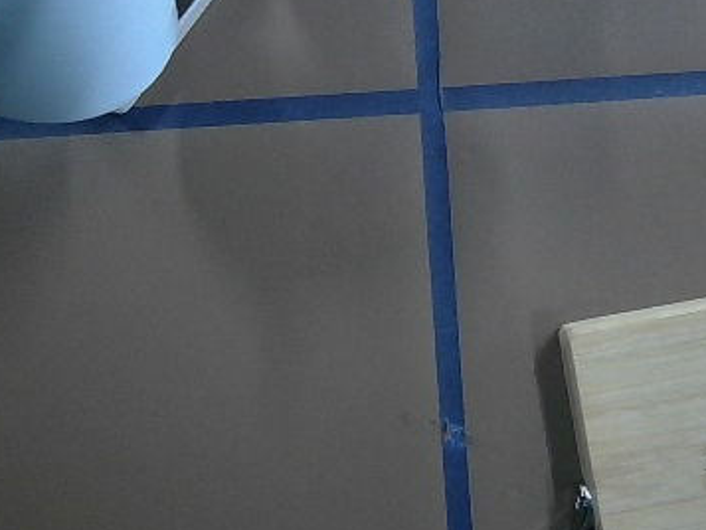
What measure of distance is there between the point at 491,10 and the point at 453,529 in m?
0.21

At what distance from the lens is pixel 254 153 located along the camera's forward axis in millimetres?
372

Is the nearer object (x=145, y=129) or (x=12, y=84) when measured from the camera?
(x=12, y=84)

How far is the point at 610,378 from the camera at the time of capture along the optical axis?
0.36 meters

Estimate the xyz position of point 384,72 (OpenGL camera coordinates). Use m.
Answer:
(0.013, 0.078, -0.369)

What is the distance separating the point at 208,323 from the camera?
1.233 feet

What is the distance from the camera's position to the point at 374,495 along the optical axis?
1.239 ft

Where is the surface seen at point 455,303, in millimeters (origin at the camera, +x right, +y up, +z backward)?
(42, -16, -373)

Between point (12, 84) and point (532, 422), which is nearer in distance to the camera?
point (12, 84)

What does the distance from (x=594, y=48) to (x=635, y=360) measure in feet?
0.42

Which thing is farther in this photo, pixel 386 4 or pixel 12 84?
pixel 386 4

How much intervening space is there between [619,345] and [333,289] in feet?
0.38

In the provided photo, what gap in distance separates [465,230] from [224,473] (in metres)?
0.14

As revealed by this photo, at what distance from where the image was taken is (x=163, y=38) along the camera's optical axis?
27.5cm

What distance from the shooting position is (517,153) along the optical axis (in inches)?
14.53

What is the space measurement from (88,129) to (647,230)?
0.23m

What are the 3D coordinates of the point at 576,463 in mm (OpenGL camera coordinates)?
(91, -80, -374)

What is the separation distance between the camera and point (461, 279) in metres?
0.37

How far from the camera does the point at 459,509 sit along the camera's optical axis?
37.7cm

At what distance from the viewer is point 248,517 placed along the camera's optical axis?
0.38 meters

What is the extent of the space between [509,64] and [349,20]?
6.8cm
